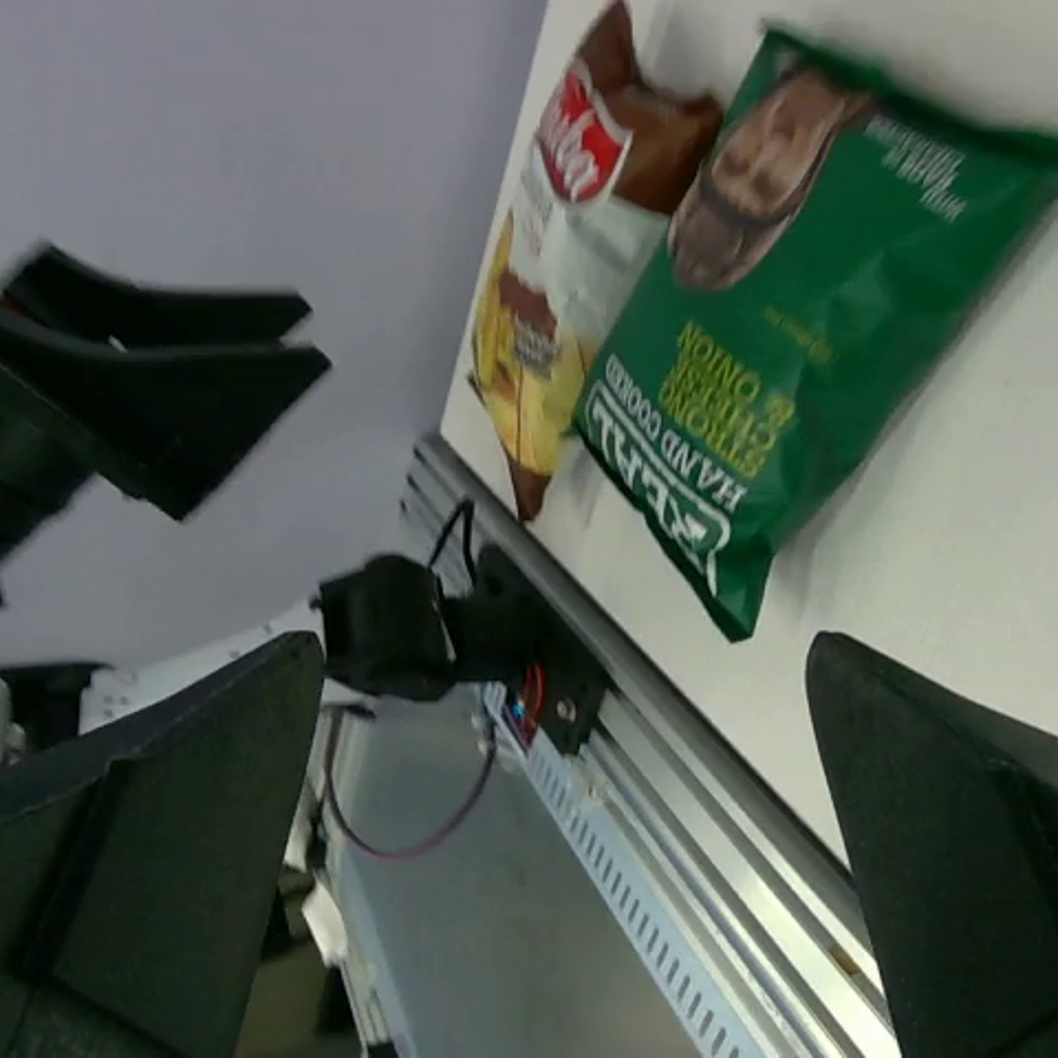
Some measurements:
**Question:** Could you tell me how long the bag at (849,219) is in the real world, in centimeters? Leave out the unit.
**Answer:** 21.3

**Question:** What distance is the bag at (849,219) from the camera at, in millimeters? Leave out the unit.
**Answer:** 340

